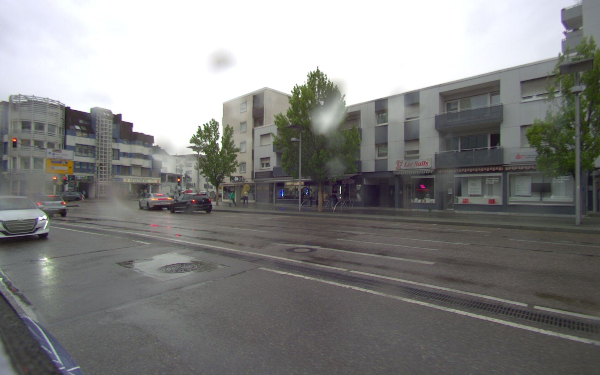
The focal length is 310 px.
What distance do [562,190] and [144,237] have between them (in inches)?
883

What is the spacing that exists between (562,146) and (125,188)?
7462 centimetres

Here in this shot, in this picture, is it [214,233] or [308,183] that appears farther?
[308,183]

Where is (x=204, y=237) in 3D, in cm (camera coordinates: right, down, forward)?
(-322, 173, 1101)

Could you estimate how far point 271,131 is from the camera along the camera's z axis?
3631 cm

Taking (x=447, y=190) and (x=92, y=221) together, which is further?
(x=447, y=190)

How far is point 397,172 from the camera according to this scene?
25.1m

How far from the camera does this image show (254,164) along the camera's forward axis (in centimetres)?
4272

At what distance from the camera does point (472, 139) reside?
24807mm

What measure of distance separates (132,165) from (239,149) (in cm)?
3928

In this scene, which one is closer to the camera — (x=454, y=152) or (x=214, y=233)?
(x=214, y=233)

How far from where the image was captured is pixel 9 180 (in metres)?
53.9

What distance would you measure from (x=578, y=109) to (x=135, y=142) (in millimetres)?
75153

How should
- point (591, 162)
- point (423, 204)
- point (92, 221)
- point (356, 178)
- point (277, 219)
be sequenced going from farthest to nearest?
1. point (356, 178)
2. point (423, 204)
3. point (92, 221)
4. point (277, 219)
5. point (591, 162)

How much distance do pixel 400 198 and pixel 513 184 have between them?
25.2ft

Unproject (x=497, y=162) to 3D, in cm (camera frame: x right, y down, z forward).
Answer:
(1297, -152, 1998)

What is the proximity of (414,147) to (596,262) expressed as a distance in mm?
18850

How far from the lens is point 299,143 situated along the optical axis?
74.5 ft

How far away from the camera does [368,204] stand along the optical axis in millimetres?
27794

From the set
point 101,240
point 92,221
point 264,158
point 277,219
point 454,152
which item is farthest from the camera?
point 264,158

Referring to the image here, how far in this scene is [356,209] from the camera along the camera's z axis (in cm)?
2786

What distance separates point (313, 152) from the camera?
88.7ft

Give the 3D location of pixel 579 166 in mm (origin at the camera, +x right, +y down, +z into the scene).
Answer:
(11952, -807, 13127)
